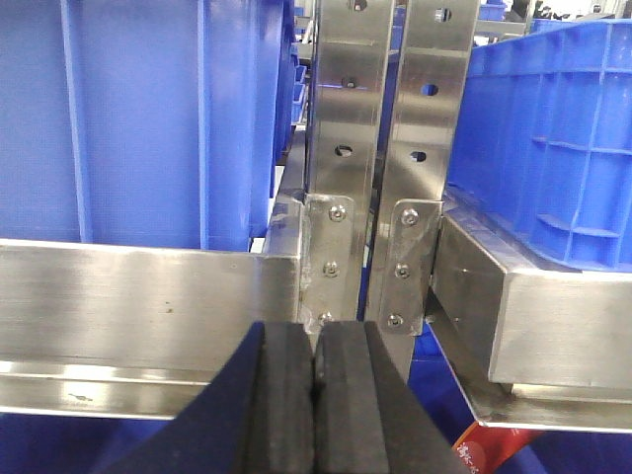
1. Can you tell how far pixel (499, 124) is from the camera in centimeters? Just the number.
45.0
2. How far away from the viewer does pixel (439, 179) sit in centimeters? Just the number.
38.0
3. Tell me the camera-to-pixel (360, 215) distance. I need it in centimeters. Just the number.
38.7
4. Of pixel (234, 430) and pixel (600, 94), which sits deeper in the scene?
pixel (600, 94)
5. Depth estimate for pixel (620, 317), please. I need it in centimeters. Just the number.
28.4
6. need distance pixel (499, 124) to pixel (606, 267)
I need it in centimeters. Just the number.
17.7
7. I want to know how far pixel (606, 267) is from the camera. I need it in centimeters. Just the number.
31.7
